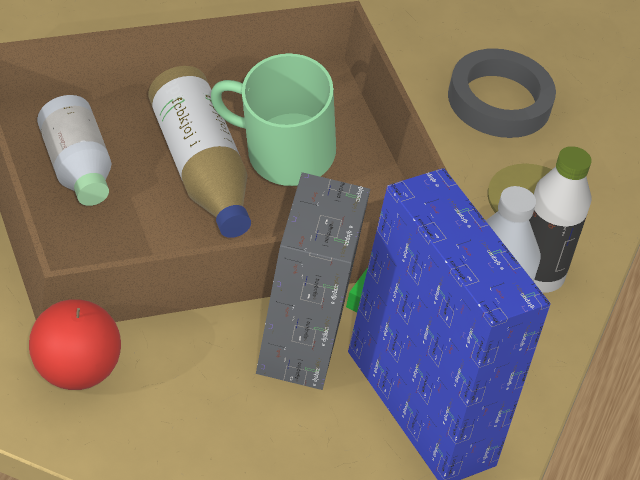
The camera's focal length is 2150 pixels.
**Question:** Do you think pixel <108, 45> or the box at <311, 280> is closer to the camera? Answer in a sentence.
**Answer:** Between the box at <311, 280> and pixel <108, 45>, the nearer to the camera turns out to be the box at <311, 280>.

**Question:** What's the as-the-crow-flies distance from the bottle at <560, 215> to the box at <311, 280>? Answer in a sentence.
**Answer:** The actual distance between the bottle at <560, 215> and the box at <311, 280> is close to 0.27 m.

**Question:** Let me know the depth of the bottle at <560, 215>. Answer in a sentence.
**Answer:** The bottle at <560, 215> is at a depth of 1.96 m.

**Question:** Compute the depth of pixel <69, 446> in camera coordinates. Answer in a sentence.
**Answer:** From the viewpoint of this photo, pixel <69, 446> is 1.83 m away.

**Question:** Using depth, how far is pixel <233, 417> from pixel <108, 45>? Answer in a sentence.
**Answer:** The direct distance between pixel <233, 417> and pixel <108, 45> works out to 0.43 m.

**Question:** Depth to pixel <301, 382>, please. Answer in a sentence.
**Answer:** The z-distance from the camera to pixel <301, 382> is 1.91 m.

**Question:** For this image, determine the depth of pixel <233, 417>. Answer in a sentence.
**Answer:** In camera coordinates, pixel <233, 417> has a depth of 1.87 m.

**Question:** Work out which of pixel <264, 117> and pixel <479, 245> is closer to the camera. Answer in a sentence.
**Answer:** Comparing how far pixel <264, 117> and pixel <479, 245> are from the camera, the nearer is pixel <479, 245>.

